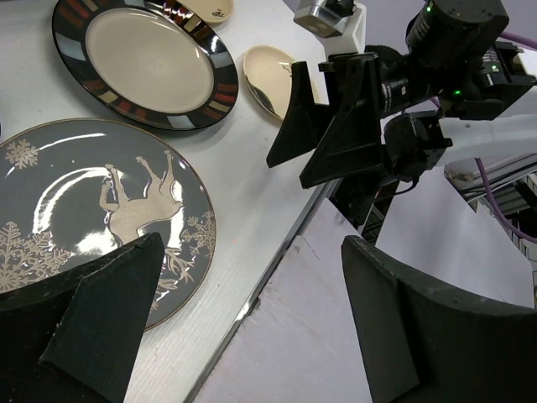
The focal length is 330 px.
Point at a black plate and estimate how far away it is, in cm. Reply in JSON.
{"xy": [73, 16], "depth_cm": 36.5}
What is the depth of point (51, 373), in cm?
7.5
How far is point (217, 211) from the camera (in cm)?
39.5
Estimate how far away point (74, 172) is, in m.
0.321
